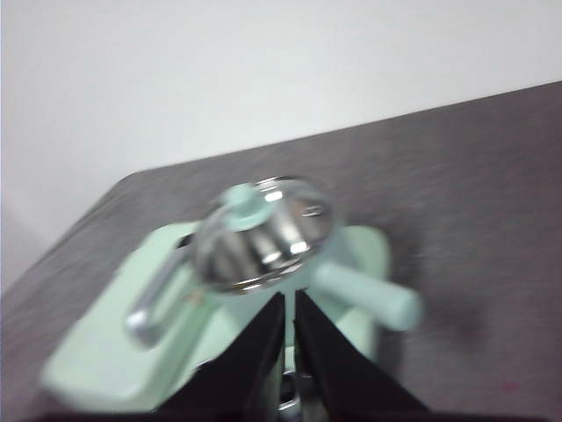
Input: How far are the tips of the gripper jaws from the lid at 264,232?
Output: 240 millimetres
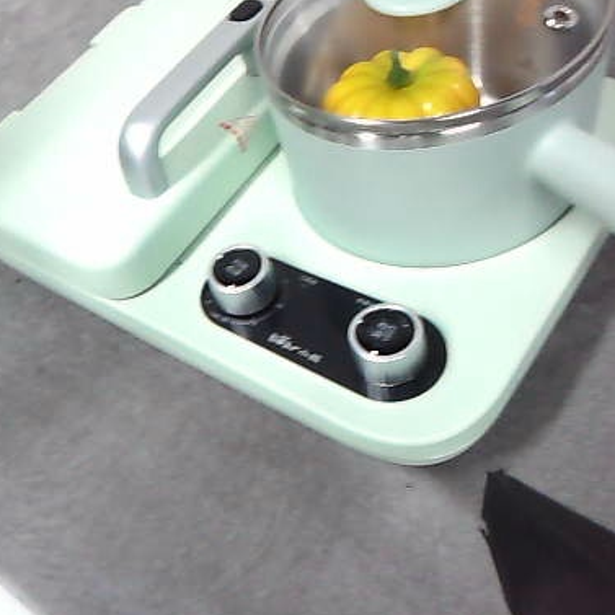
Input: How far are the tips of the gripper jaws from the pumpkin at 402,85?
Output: 303 millimetres
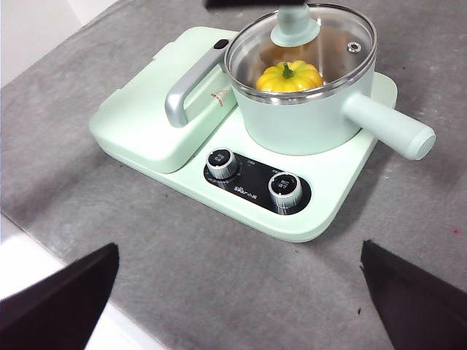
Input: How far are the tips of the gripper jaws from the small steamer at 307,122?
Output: 233 millimetres
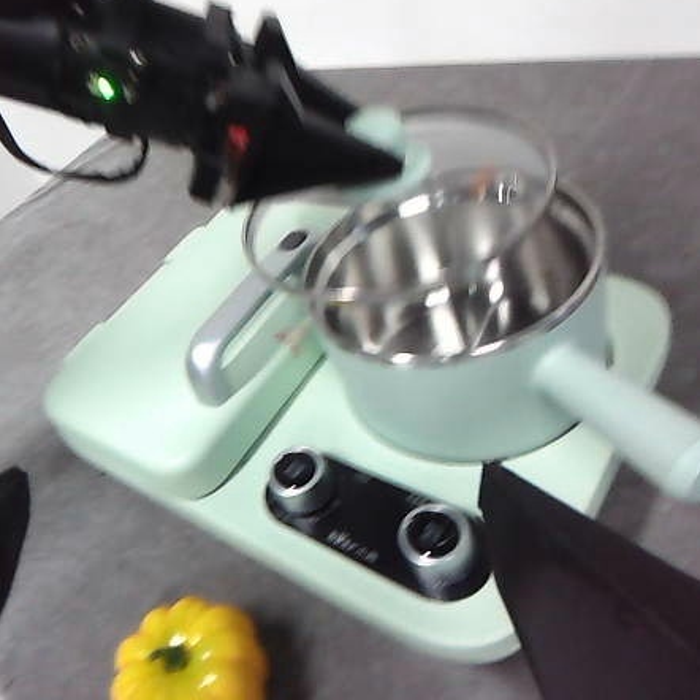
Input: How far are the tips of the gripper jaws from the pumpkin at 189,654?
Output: 285 millimetres
